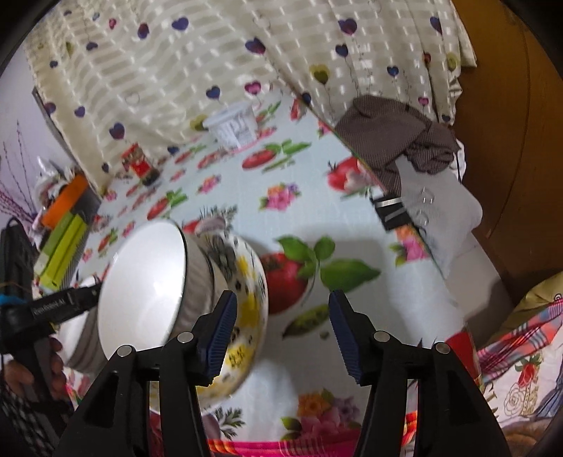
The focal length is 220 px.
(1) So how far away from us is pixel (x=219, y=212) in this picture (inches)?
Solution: 12.2 in
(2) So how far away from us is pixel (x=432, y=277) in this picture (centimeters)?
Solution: 13.5 cm
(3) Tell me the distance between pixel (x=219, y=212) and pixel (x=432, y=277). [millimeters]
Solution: 281 mm
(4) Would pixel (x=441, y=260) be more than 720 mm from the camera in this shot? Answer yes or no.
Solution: no
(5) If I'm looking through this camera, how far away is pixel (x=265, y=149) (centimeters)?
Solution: 39.0 cm
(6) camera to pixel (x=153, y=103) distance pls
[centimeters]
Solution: 49.7 cm
